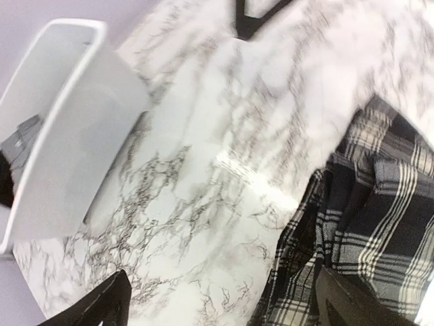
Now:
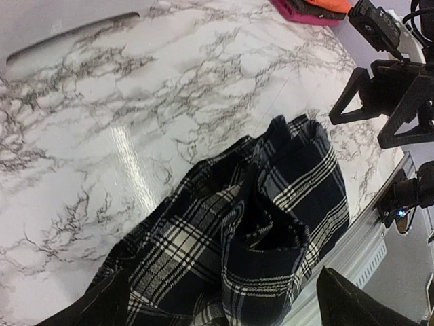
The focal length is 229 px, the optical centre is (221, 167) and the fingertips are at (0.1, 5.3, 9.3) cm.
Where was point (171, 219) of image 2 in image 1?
[277, 302]
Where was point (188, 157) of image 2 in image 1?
[273, 224]
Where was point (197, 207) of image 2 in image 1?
[294, 286]
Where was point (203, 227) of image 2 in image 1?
[306, 299]
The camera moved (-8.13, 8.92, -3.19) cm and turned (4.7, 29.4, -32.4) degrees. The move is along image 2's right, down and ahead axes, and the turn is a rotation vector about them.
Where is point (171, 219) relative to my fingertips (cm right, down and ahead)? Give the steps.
Same point in image 1: (277, 302)
Lens distortion: noticeable, but triangulation still works here
Without the rotation = (277, 302) rotated by (-4.7, -29.4, 32.4) degrees = (60, 318)
Shift in x = 60 - 171 = -111 px
Pixels from centre = 60 - 221 = -161 px
Depth = (focal length × move right - pixels from centre × move ahead) / shift = (229 × (-8.13) - (-161) × (-3.19)) / (-111) = (-1861.77 - 513.59) / (-111) = -2375.36 / (-111) = 21.4 cm
Right of the camera ≈ -4.8 cm
Down from the camera ≈ 5.0 cm
Offset = (right, down, depth) - fingertips = (-4.8, 5.0, 21.4) - (0.1, 5.3, 9.3) = (-4.9, -0.3, 12.1) cm
If I closed now, would that point be between the fingertips? no
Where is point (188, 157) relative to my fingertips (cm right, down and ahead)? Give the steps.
Same point in image 1: (273, 224)
Lens distortion: small
Without the rotation = (273, 224) rotated by (-4.7, -29.4, 32.4) degrees = (110, 234)
Shift in x = 110 - 188 = -78 px
Pixels from centre = 110 - 221 = -111 px
Depth = (focal length × move right - pixels from centre × move ahead) / shift = (229 × (-8.13) - (-111) × (-3.19)) / (-78) = (-1861.77 - 354.09) / (-78) = -2215.86 / (-78) = 28.4 cm
Right of the camera = (x - centre x) × depth / focal length = (188 - 221) × 28.4 / 229 = -4.1 cm
Down from the camera = (y - centre y) × depth / focal length = (157 - 167) × 28.4 / 229 = -1.2 cm
Offset = (right, down, depth) - fingertips = (-4.1, -1.2, 28.4) - (0.1, 5.3, 9.3) = (-4.2, -6.5, 19.1) cm
If I closed now, would that point be between the fingertips? no
